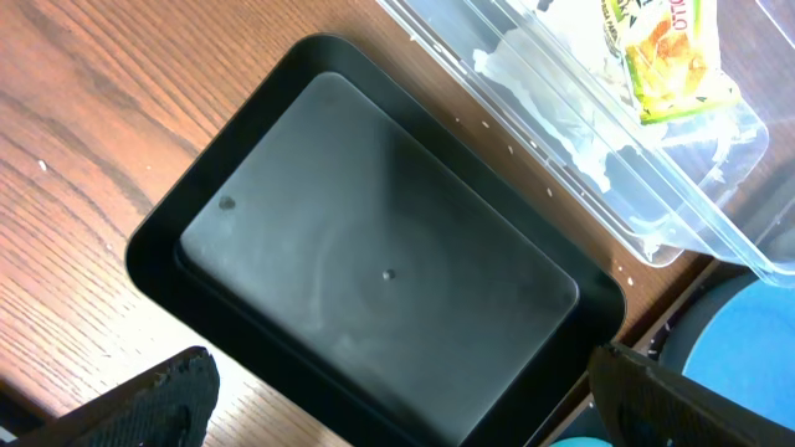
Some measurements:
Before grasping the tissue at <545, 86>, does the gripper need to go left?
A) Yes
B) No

B

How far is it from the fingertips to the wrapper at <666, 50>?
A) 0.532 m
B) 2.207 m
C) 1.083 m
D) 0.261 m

D

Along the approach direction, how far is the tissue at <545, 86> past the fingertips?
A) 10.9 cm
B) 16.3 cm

B

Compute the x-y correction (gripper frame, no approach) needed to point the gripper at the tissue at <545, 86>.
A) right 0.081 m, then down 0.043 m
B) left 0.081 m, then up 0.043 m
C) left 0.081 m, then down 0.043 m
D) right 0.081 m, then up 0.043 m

D

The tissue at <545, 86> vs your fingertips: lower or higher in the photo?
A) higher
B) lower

A

